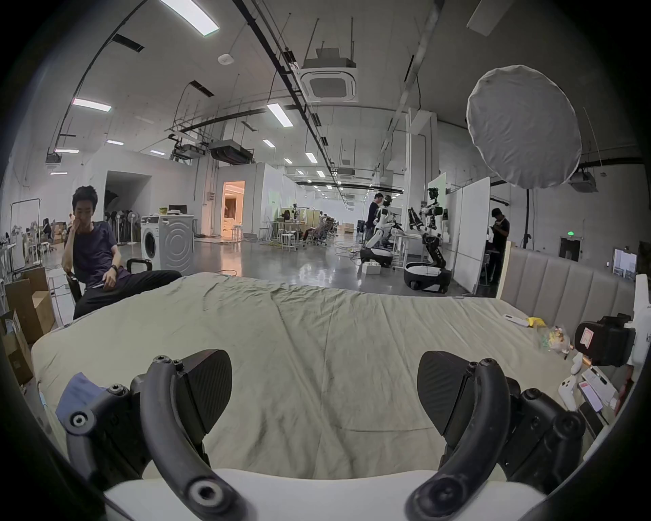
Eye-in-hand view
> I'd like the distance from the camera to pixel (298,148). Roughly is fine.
268 in
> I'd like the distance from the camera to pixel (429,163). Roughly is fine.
201 in
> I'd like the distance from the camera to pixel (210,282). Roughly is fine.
36 in
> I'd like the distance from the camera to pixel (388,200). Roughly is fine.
153 in
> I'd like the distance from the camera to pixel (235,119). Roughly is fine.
205 in
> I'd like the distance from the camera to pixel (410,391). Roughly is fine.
14 in
